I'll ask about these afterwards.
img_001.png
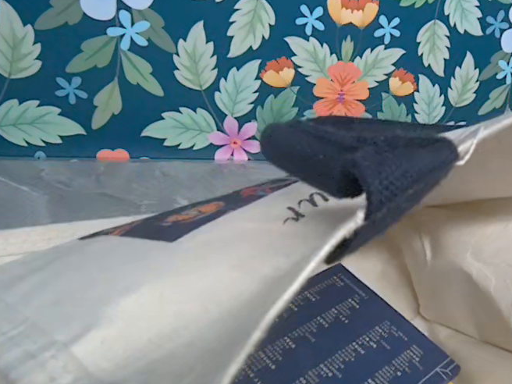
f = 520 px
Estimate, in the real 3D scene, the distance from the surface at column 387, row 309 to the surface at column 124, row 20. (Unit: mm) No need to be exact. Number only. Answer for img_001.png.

396

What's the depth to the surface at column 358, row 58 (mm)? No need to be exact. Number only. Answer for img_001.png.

621

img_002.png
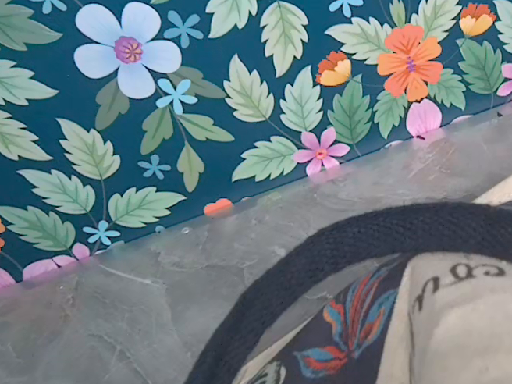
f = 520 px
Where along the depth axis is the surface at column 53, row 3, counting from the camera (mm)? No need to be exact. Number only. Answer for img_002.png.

502

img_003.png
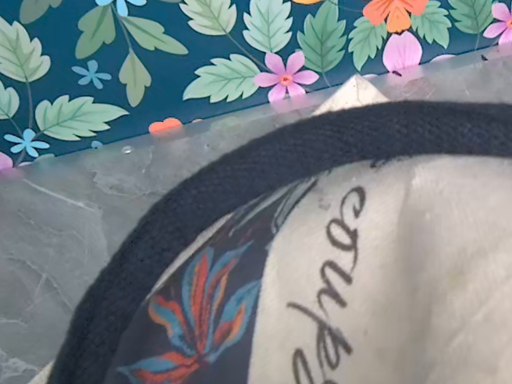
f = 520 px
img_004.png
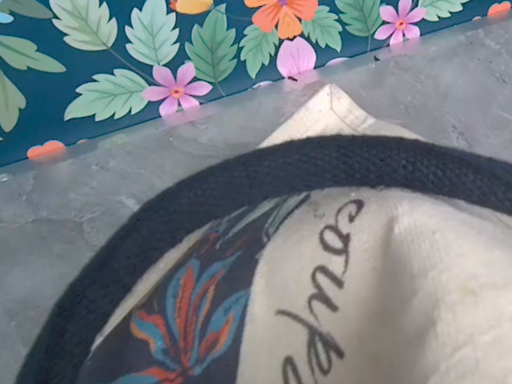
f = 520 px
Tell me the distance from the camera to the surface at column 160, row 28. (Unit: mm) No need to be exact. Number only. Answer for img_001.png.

599

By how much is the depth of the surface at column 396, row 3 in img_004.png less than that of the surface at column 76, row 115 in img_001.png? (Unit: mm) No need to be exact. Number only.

111

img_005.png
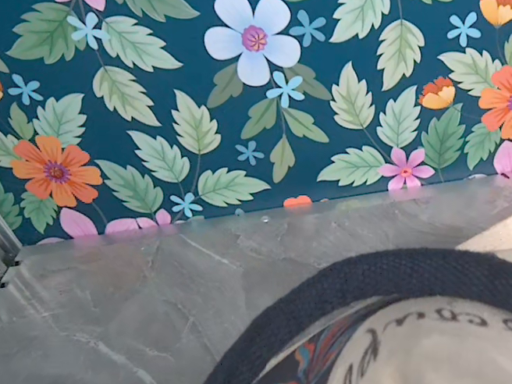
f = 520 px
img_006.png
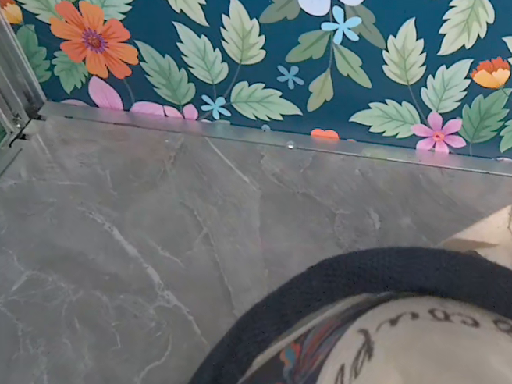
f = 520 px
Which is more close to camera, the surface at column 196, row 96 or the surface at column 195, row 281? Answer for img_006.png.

surface at column 195, row 281

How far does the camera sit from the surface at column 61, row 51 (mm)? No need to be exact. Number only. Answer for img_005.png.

555

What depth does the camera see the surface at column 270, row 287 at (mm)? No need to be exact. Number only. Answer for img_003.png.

143

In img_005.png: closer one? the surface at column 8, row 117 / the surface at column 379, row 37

surface at column 379, row 37

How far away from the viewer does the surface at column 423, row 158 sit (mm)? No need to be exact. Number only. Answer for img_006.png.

554

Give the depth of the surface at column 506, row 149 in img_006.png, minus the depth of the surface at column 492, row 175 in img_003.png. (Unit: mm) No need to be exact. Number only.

430

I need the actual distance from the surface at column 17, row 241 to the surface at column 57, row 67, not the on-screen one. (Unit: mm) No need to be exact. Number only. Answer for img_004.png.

142

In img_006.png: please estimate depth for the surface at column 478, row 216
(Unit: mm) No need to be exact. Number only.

489

